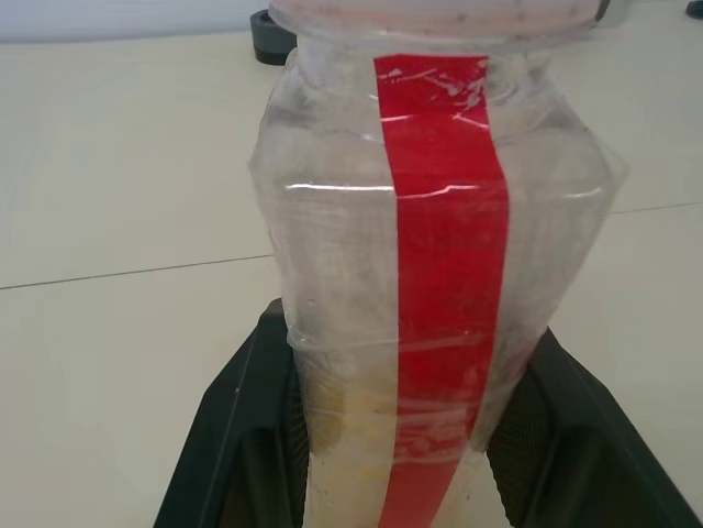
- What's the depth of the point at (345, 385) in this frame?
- 63 millimeters.
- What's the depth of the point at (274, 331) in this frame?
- 71 millimeters.
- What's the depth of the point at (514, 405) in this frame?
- 66 millimeters.
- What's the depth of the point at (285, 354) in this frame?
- 66 millimeters.
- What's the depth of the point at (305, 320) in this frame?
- 64 millimeters.
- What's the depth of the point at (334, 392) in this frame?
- 65 millimeters.
